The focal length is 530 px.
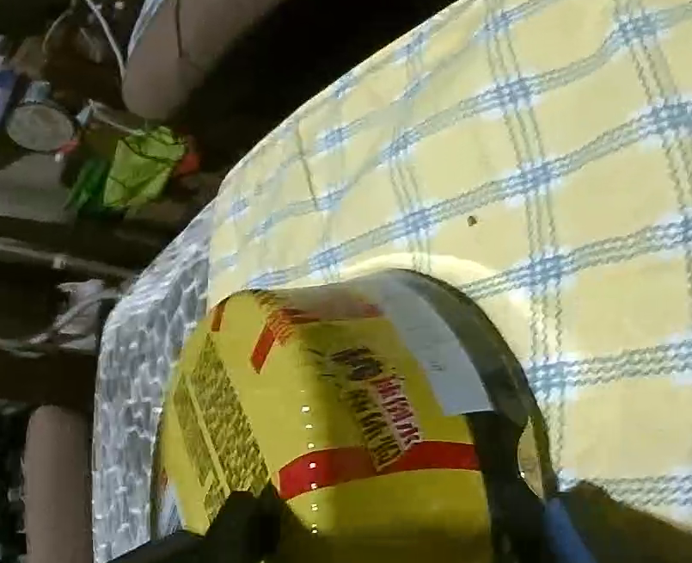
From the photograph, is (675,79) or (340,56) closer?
(675,79)

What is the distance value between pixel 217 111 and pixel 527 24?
0.852m

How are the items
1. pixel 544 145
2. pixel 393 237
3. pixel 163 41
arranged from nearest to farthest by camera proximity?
pixel 544 145 < pixel 393 237 < pixel 163 41

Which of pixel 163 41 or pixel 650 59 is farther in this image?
pixel 163 41

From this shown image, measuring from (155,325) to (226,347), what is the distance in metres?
0.248

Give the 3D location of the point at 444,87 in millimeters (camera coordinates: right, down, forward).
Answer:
(31, -65, 167)

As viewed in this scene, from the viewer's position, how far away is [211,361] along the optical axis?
0.148 m

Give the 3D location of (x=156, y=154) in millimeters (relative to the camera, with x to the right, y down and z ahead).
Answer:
(-445, -307, 1178)

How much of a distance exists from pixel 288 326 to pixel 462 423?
0.044 metres

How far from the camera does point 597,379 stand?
0.347ft

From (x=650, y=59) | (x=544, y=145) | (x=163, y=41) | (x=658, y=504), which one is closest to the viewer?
(x=658, y=504)

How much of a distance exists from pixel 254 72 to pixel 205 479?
2.589ft

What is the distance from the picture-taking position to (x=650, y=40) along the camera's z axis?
4.29 inches

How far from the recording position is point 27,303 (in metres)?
1.348

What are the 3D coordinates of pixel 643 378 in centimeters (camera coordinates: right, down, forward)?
(6.2, 1.9, 9.7)

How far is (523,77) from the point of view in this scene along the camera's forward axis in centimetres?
14.1

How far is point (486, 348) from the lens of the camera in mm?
124

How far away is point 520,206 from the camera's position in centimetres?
13.4

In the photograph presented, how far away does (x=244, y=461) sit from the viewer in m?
0.117

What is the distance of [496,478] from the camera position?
102 millimetres

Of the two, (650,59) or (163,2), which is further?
(163,2)

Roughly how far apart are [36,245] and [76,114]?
0.494m
